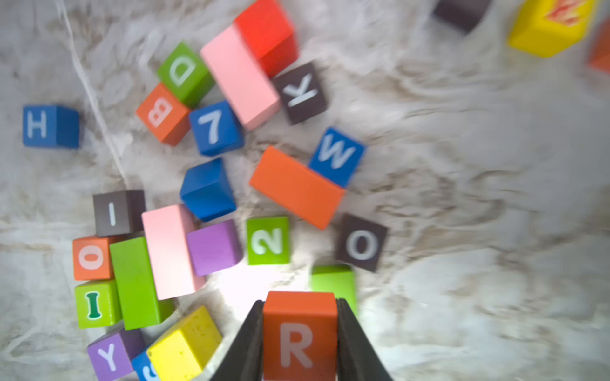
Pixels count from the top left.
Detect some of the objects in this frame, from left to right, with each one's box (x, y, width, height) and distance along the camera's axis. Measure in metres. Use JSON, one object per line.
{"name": "orange rectangular block", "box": [73, 236, 49, 45], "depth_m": 0.157}
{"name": "green cube", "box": [75, 280, 47, 49], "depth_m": 0.152}
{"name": "purple cube", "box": [87, 328, 59, 53], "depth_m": 0.155}
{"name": "green rectangular block", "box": [110, 237, 64, 93], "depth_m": 0.152}
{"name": "orange rectangular block", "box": [136, 83, 55, 63], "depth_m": 0.152}
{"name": "pink rectangular block", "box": [142, 204, 63, 96], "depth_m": 0.151}
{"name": "yellow block", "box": [147, 306, 75, 75], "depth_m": 0.135}
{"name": "green cube", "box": [157, 42, 58, 66], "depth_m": 0.151}
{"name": "blue cube", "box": [180, 158, 56, 64], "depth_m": 0.146}
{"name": "purple cube", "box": [186, 219, 57, 57], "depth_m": 0.147}
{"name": "blue cube", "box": [189, 101, 55, 56], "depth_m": 0.148}
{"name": "pink rectangular block", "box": [200, 25, 81, 105], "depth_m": 0.146}
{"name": "green cube", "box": [246, 216, 45, 49], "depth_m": 0.144}
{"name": "orange rectangular block", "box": [249, 146, 96, 83], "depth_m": 0.142}
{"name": "orange rectangular block", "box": [263, 291, 75, 90], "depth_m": 0.083}
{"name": "blue cube", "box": [309, 127, 56, 61], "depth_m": 0.141}
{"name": "green cube", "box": [311, 265, 47, 52], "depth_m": 0.141}

